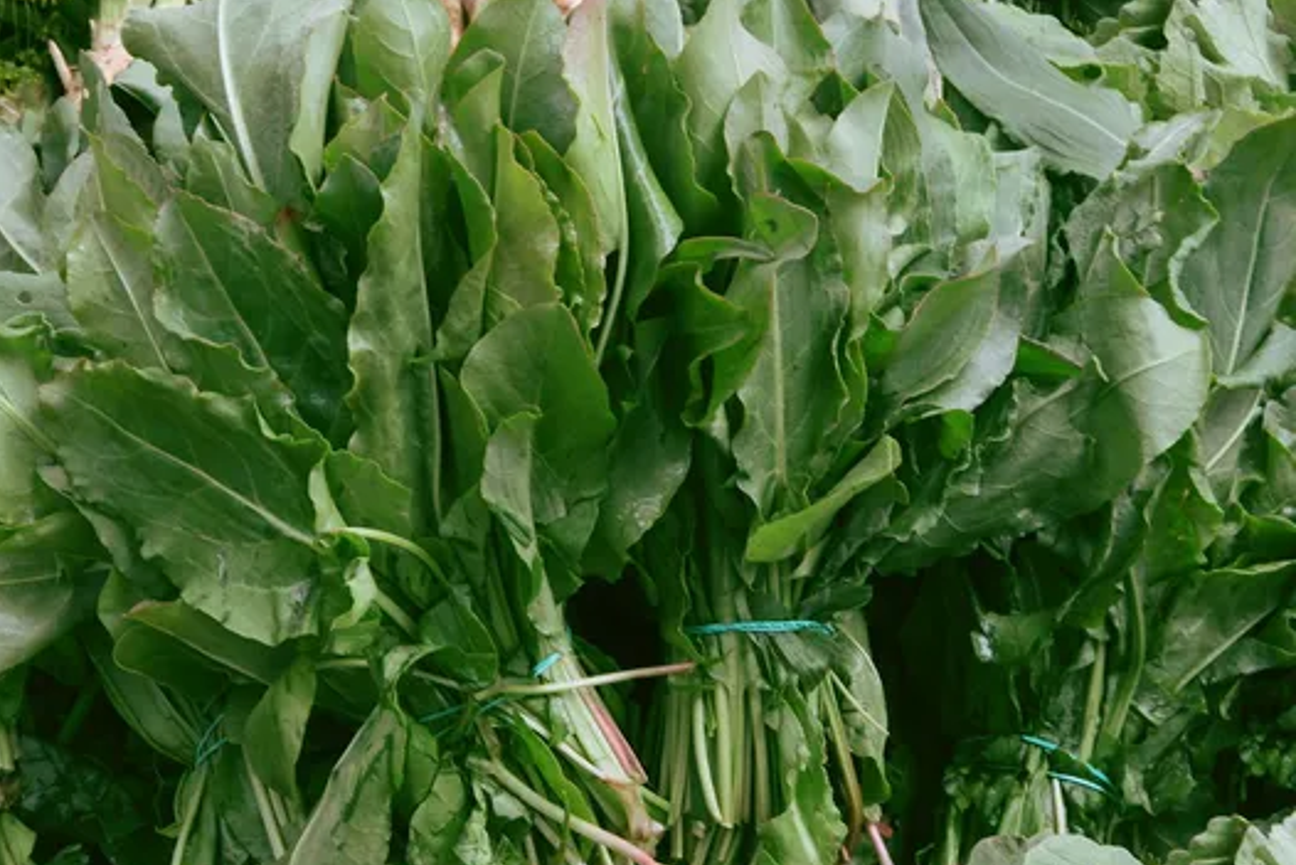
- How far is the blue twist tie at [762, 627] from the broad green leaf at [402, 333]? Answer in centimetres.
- About 14.1 cm, straight-line.
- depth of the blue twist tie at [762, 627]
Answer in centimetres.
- 77.1 cm, roughly.
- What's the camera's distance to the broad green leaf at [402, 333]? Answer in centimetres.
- Somewhere near 73.4 cm.
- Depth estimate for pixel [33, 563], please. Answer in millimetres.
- Roughly 771 mm.
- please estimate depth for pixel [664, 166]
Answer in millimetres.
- Pixel [664, 166] sits about 777 mm away.
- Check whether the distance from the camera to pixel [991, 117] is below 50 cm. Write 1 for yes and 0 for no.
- 0
